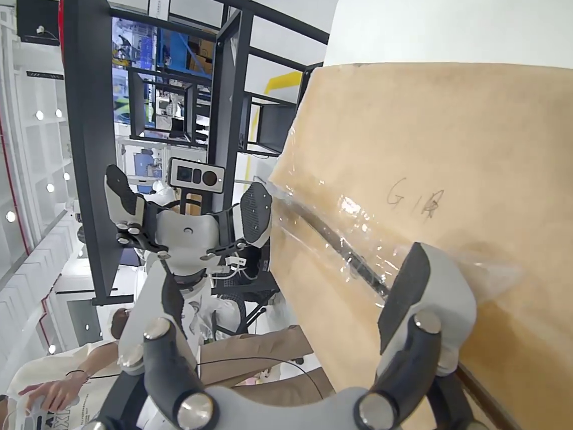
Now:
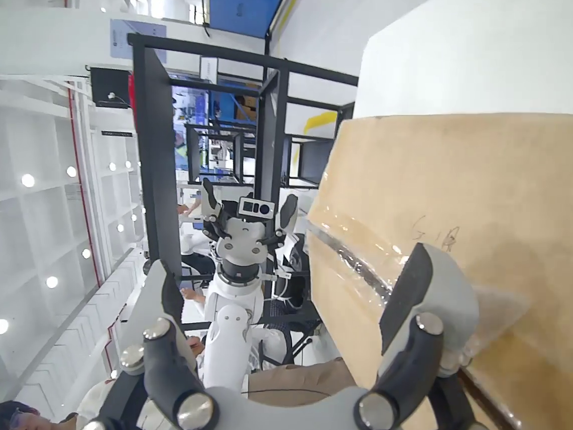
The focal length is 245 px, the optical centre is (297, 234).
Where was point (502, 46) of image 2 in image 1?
[485, 13]
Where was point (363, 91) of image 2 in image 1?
[334, 48]
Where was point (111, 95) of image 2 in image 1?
[40, 29]
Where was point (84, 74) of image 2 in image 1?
[8, 2]
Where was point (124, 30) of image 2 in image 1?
out of view
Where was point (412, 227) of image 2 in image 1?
[389, 190]
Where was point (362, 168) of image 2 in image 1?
[335, 124]
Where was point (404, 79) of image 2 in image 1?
[380, 38]
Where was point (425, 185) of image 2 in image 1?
[408, 143]
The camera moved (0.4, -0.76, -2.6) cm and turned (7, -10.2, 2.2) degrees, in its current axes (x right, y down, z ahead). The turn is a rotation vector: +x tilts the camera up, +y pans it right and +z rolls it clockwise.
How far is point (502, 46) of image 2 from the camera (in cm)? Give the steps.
Match in image 1: (485, 13)
Lens distortion: too large to triangulate
Depth ≈ 25.1 cm
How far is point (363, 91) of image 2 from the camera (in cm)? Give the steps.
Match in image 1: (334, 48)
Lens distortion: too large to triangulate
Depth ≈ 52.8 cm
